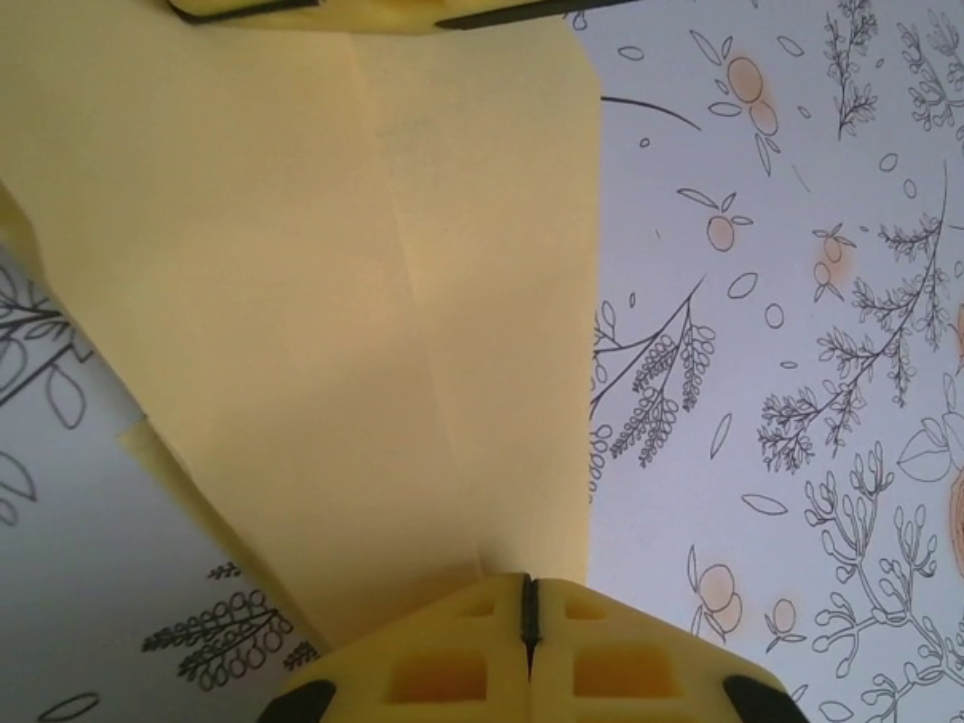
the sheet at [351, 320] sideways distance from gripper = 0.025 metres to the left.
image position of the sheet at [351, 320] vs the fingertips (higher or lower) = Higher.
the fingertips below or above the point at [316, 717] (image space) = Above.
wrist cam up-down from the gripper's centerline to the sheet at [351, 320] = 0.041 metres up.
